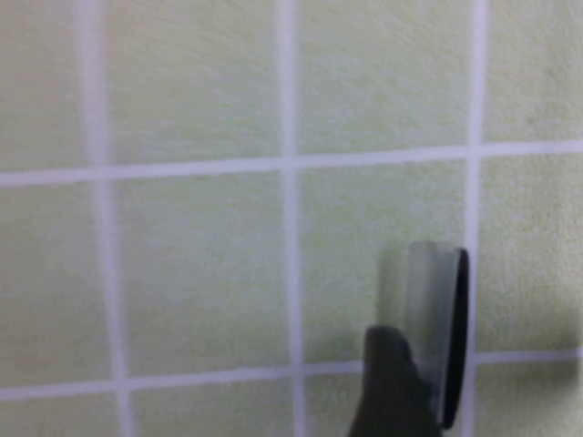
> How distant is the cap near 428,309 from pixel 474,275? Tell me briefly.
Close to 1.2cm.
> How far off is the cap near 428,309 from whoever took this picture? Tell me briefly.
That's 11.3cm.
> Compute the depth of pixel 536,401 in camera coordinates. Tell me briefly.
Somewhere near 12.0cm.
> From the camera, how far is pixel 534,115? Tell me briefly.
10.9cm or so.
